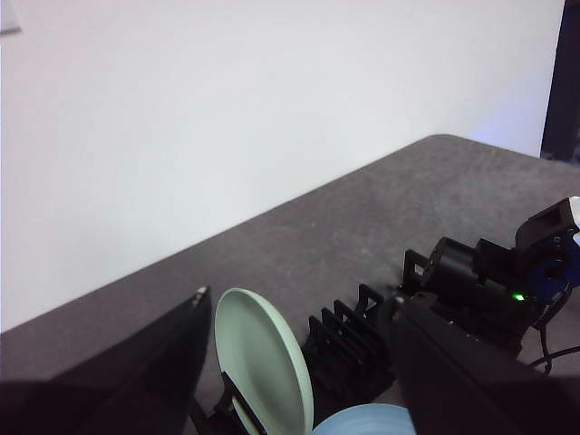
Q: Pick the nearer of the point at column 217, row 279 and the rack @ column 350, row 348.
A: the rack @ column 350, row 348
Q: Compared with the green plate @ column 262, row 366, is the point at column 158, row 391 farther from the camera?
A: no
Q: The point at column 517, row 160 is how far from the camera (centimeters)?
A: 101.1 cm
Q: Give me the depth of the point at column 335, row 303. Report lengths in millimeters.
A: 602 mm
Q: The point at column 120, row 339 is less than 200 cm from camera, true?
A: yes
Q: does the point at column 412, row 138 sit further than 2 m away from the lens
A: no
